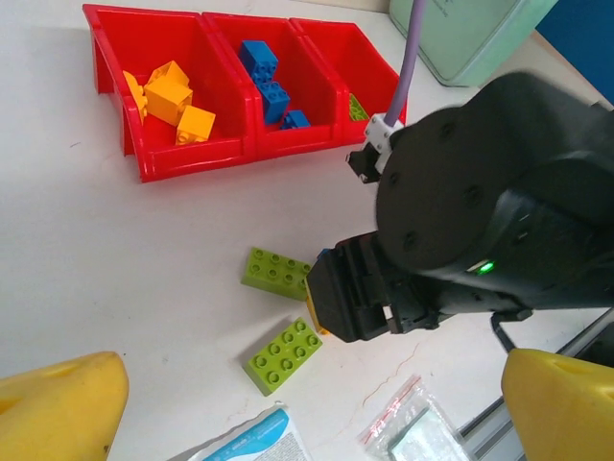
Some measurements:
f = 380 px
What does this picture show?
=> A black robotic device and yellow gripper fingers are over a white surface with toy bricks, some loose and some sorted by colour in a red tray with three compartments.
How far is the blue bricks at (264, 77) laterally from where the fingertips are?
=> 5.7 cm left.
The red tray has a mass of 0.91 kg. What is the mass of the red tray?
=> 0.91 kg
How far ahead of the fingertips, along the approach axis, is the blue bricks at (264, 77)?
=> About 41.8 cm.
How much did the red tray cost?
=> Can't tell from the photo.
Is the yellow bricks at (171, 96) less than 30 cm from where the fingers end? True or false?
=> False.
